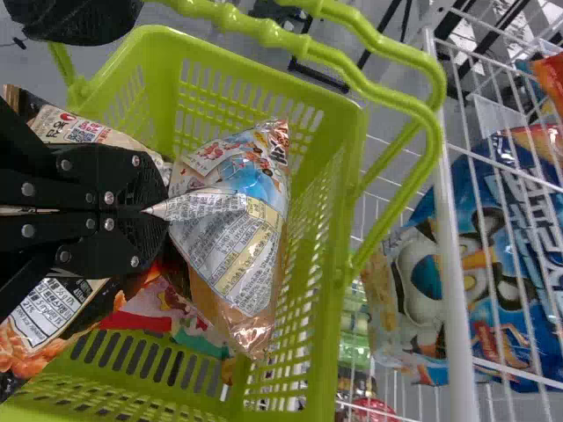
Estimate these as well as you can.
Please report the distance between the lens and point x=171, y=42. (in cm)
37.1 cm
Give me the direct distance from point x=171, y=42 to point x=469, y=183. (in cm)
36.8 cm
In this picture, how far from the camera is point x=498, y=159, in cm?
37.3 cm
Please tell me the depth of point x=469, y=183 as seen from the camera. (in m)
0.398 m
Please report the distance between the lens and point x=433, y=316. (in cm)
38.0 cm
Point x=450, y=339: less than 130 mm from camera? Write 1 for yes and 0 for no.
0
